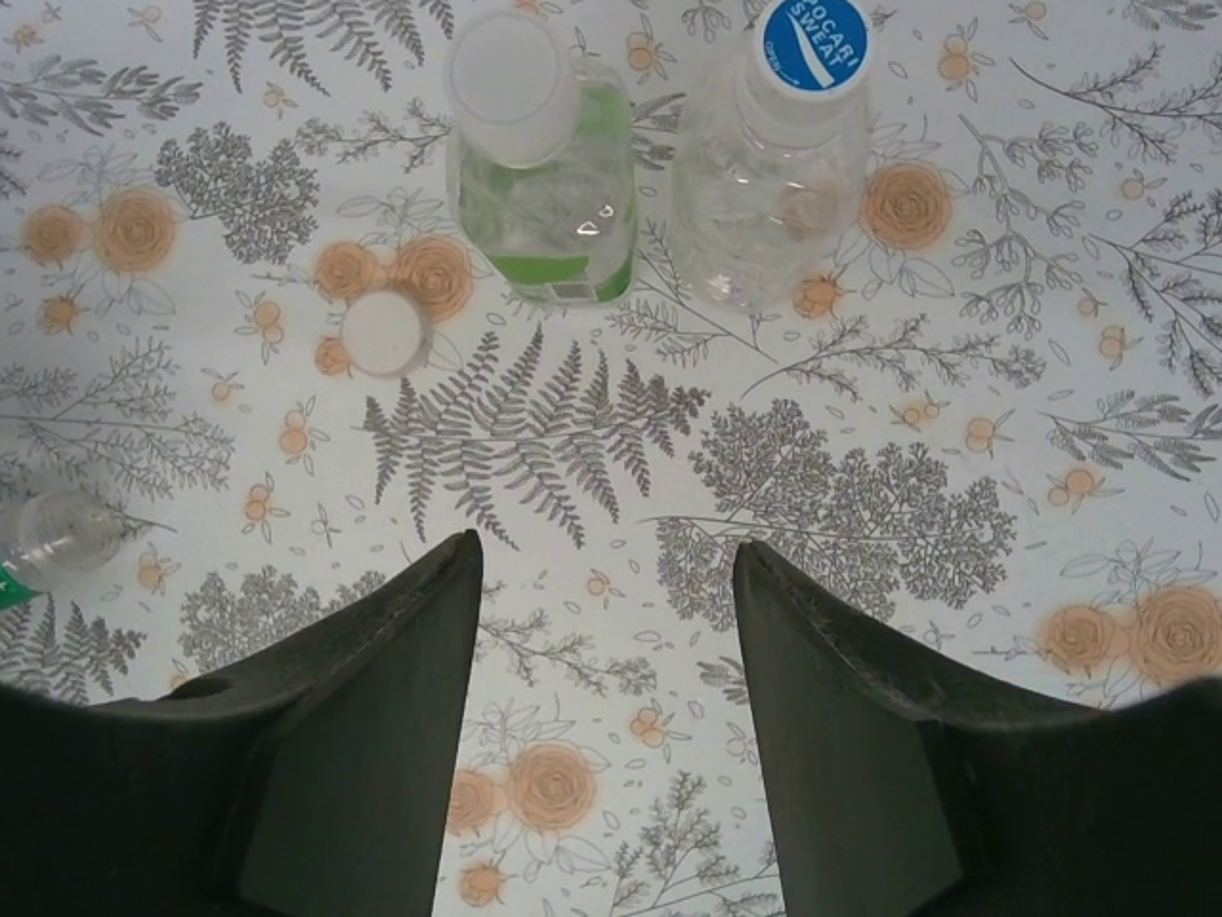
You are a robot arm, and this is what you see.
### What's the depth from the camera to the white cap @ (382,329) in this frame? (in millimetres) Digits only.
336

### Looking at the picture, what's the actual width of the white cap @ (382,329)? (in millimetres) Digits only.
38

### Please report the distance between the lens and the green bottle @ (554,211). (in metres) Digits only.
0.223

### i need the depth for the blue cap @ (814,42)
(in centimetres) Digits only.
17.5

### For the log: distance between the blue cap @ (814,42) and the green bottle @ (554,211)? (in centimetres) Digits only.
8.4

